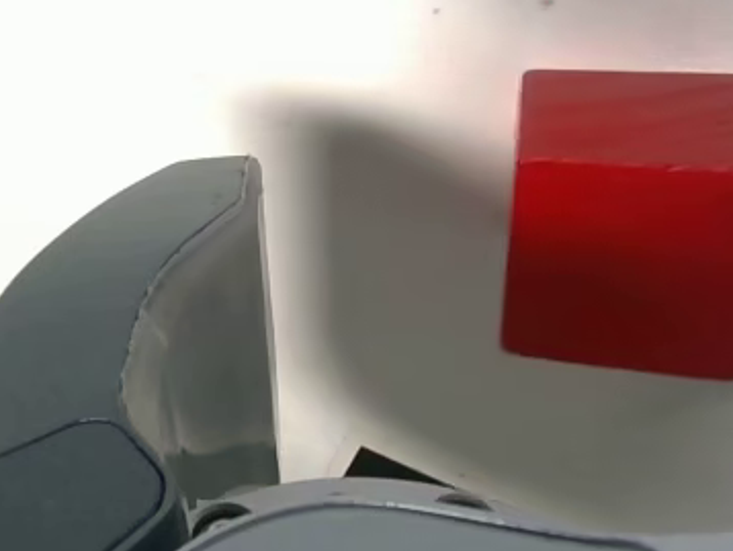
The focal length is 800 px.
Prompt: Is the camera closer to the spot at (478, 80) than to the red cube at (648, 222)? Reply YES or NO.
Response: NO

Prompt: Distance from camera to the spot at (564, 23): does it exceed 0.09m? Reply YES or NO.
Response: YES

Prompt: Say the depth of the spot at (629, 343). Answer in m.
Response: 0.132m

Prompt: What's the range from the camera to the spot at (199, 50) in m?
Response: 0.171m

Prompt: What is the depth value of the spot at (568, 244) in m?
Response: 0.125m

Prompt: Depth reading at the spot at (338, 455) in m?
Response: 0.234m

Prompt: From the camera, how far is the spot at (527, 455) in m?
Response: 0.219m

